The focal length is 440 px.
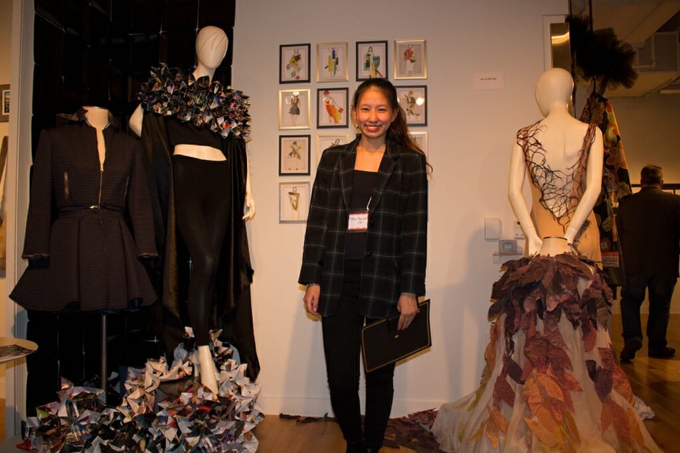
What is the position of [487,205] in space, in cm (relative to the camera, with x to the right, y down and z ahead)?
(93, -13, 281)

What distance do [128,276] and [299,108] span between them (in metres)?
1.51

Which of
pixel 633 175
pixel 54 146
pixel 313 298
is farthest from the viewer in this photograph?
pixel 633 175

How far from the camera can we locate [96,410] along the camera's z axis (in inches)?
79.2

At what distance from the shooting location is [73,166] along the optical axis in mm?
2057

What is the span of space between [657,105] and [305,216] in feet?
15.2

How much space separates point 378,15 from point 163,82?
4.82 feet

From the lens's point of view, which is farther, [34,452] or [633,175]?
[633,175]

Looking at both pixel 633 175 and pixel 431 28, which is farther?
pixel 633 175

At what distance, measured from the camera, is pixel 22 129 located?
219 centimetres

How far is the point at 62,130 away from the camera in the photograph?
2082 millimetres

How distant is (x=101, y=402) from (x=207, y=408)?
50 centimetres

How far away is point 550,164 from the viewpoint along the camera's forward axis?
200cm

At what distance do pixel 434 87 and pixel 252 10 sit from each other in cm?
133

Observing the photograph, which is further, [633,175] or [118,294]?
[633,175]

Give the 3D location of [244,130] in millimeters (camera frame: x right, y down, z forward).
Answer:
(-539, -537, 2494)

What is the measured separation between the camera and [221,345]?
8.45 ft

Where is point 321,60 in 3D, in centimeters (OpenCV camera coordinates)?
(-13, -110, 293)

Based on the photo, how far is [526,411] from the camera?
1.86 m

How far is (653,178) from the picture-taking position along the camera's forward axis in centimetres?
345

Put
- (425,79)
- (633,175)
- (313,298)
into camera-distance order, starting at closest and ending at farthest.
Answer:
(313,298) < (425,79) < (633,175)

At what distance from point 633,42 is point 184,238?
442 cm

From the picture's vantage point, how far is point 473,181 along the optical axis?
2.82m
